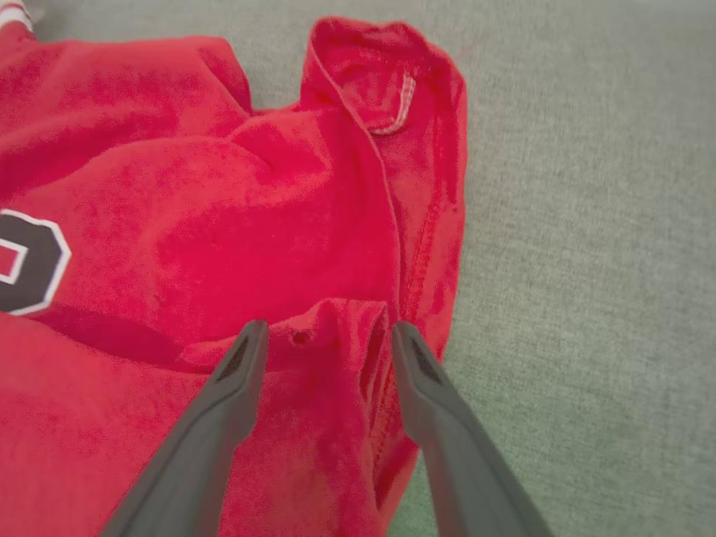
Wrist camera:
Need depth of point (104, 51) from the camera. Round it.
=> around 14 centimetres
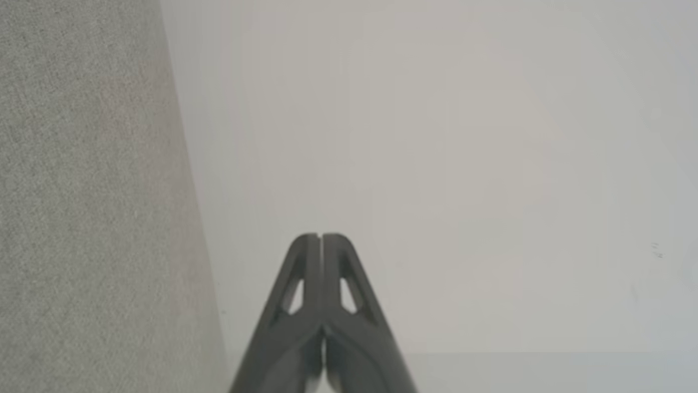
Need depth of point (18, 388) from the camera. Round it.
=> around 19 centimetres
